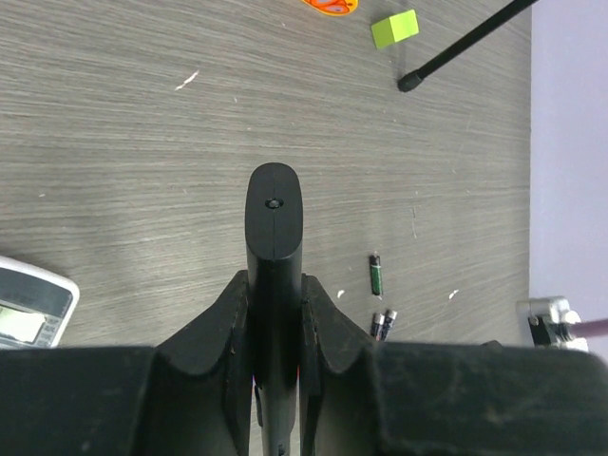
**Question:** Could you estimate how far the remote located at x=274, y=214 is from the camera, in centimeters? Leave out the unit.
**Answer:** 10.3

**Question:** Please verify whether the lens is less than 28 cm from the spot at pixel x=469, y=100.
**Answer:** Nope.

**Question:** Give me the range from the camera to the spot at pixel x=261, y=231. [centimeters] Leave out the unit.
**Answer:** 10.0

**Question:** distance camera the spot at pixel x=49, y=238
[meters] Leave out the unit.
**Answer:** 0.233

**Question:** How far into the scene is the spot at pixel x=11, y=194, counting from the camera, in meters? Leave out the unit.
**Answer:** 0.220

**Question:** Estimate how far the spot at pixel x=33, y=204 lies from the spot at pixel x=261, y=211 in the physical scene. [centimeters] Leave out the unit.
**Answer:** 19.1

